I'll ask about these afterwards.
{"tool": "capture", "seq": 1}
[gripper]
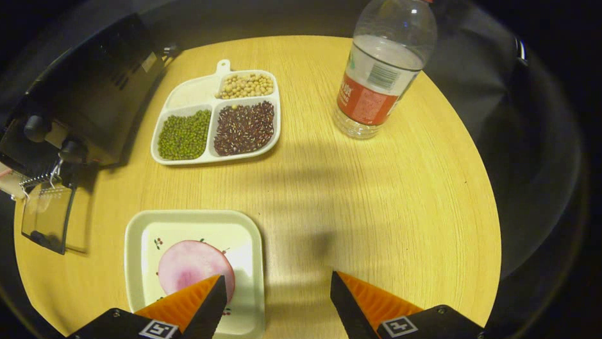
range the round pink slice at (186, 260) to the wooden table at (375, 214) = 0.191 m
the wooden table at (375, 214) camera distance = 0.193 m
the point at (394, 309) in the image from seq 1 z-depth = 0.078 m
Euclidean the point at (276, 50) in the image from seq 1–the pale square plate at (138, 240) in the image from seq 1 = 0.400 m
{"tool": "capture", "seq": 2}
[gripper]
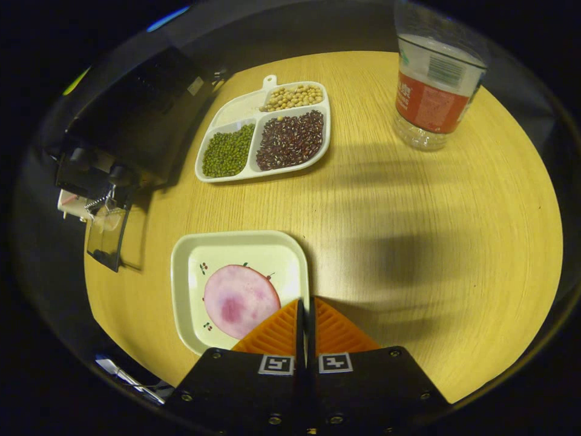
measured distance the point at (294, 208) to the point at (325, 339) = 0.118 m
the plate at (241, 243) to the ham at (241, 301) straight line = 0.060 m
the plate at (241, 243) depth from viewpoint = 0.167 m
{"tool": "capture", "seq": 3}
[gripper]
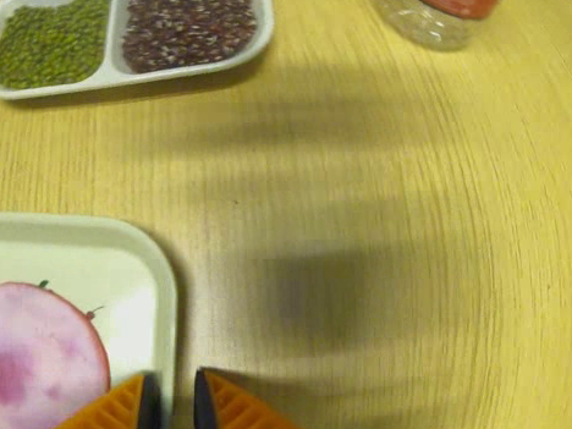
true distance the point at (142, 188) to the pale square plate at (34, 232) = 0.050 m
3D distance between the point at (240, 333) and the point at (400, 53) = 0.170 m
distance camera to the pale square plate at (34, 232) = 0.132 m
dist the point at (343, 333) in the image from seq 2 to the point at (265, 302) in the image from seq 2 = 0.077 m
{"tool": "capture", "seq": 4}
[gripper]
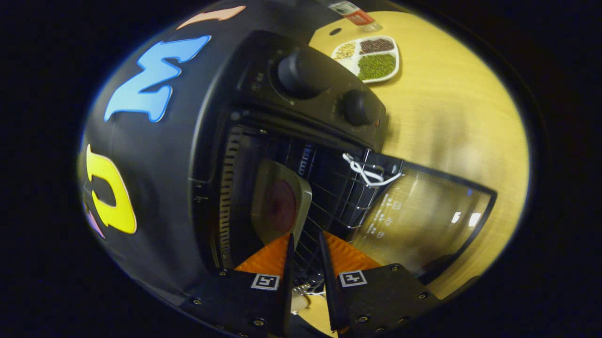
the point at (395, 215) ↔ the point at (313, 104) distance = 0.166 m
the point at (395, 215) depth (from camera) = 0.152 m
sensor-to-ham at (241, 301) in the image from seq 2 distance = 0.151 m
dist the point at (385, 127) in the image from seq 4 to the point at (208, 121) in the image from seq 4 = 0.191 m
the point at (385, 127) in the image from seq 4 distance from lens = 0.165 m
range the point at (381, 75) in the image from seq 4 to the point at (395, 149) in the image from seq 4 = 0.134 m
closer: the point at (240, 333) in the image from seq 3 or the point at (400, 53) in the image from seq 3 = the point at (240, 333) in the image from seq 3
